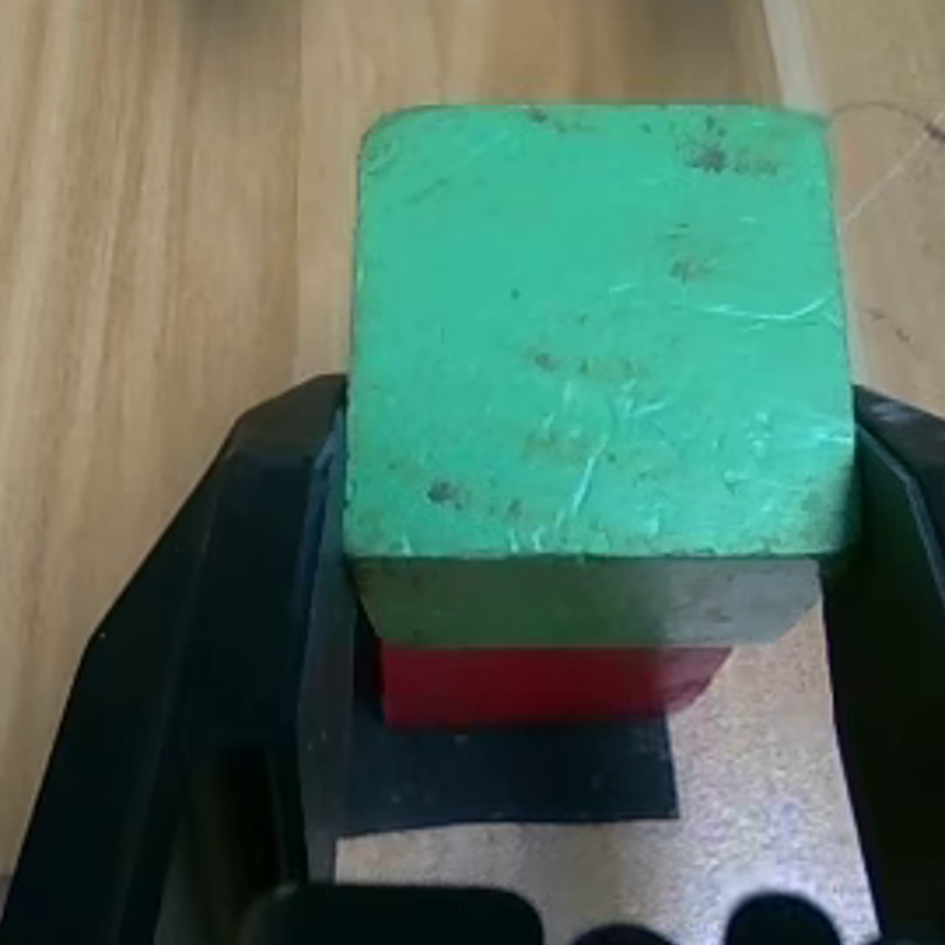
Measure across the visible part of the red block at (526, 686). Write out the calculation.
True size: about 3.6 cm
Opposite edges: (383, 686), (705, 686)
Apparent size = 705 - 383 = 322 px
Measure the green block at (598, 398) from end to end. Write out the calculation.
True size: about 4.8 cm
Opposite edges: (598, 106), (598, 645)
Apparent size = 645 - 106 = 539 px
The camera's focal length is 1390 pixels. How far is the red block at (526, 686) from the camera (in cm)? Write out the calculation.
Depth = focal length * true size / apparent size = 1390 * 3.6 / 322 = 15.5 cm
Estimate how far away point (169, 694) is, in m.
0.082
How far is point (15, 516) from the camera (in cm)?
18.3
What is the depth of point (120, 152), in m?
0.215
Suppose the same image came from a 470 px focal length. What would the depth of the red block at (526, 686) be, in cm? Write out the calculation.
Depth = focal length * true size / apparent size = 470 * 3.6 / 322 = 5.3 cm
